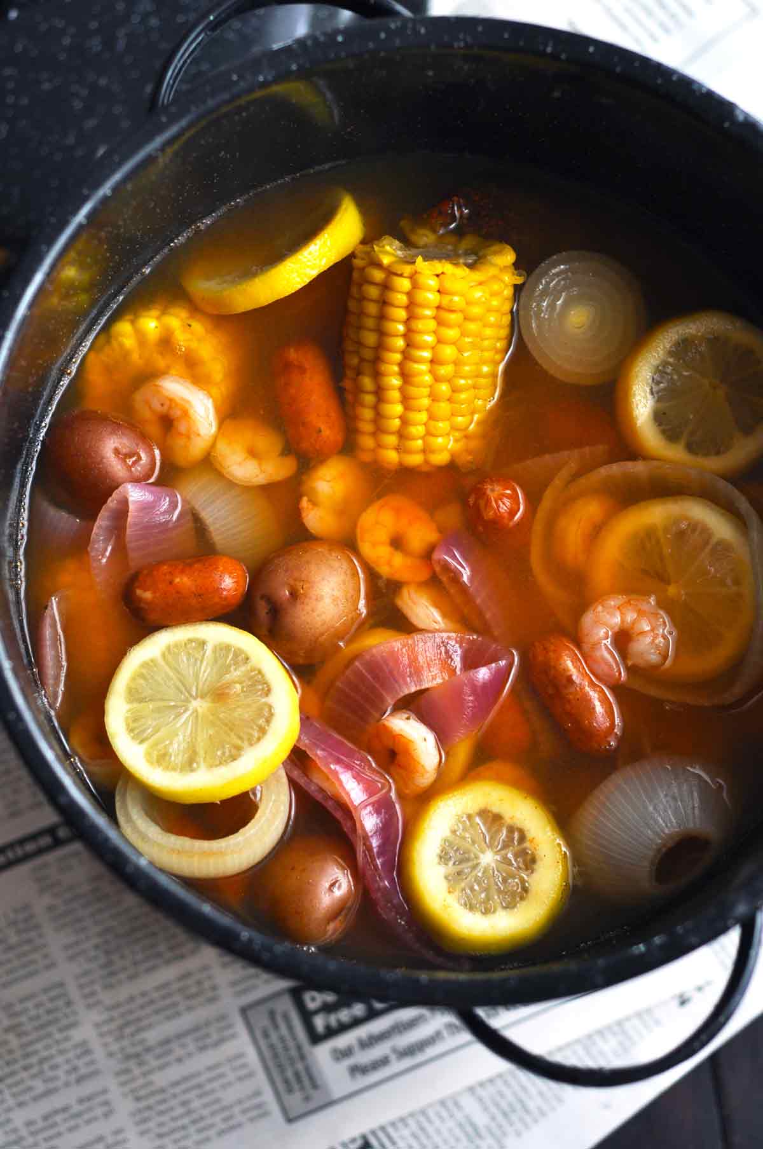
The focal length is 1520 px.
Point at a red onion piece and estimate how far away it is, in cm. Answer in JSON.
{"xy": [367, 823], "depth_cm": 48.6}
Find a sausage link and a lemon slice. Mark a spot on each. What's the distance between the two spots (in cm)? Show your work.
Sausage link: pixel (186, 589), depth ≈ 48.7 cm
Lemon slice: pixel (201, 713), depth ≈ 47.3 cm
Offset in the image plane ≈ 3.9 cm
Depth offset = 48.7 - 47.3 = 1.4 cm
Distance = √(offset in the image plane² + depth offset²) = √(3.9² + 1.4²) = 4.1 cm
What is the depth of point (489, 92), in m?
0.501
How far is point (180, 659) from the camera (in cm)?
48.2
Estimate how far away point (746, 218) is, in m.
0.509
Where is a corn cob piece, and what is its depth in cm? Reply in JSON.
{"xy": [426, 348], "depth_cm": 50.4}
